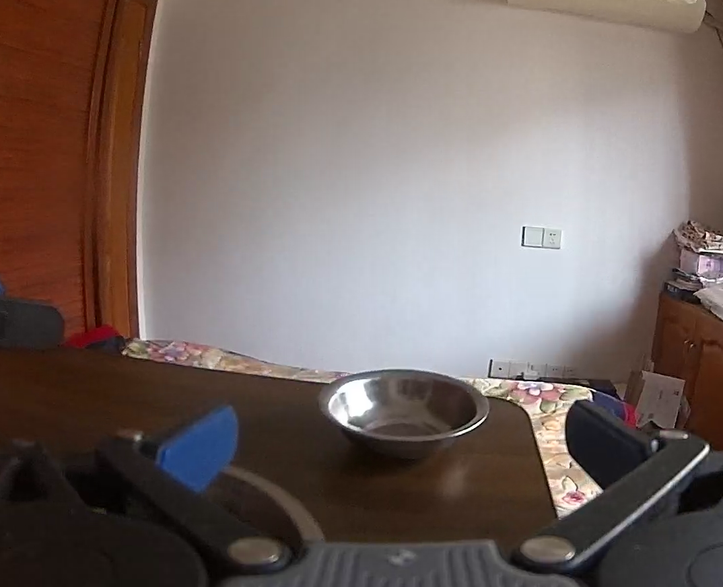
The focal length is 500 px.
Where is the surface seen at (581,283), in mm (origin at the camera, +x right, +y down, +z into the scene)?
(940, -42, 2005)

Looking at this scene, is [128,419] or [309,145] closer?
[128,419]

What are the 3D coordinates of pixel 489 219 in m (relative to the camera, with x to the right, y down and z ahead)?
(0.539, -0.316, 2.053)

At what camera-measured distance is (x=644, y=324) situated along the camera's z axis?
1961 millimetres

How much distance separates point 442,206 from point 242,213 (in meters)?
0.929

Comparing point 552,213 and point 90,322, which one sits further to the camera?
point 552,213

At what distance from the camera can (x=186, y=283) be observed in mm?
2418

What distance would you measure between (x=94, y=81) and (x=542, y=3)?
69.80 inches

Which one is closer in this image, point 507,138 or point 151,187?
point 507,138

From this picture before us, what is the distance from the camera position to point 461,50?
1.955m

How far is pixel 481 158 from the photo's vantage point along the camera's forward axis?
6.623ft

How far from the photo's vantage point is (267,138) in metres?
2.206

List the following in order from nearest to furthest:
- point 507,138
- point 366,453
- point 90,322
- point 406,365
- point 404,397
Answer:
point 366,453
point 404,397
point 90,322
point 507,138
point 406,365

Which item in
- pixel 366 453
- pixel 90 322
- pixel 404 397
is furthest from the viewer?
pixel 90 322

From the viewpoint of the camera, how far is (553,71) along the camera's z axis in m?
1.882

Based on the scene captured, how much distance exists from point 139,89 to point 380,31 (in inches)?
47.83

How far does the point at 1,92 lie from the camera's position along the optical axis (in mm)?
900

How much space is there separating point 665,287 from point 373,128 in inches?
57.19

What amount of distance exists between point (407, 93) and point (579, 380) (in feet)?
4.826

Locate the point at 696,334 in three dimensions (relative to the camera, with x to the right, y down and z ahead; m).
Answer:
(1.242, 0.155, 1.560)

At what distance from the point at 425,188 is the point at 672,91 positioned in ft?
4.000

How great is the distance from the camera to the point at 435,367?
2.205m

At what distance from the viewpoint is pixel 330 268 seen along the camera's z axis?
2239 millimetres
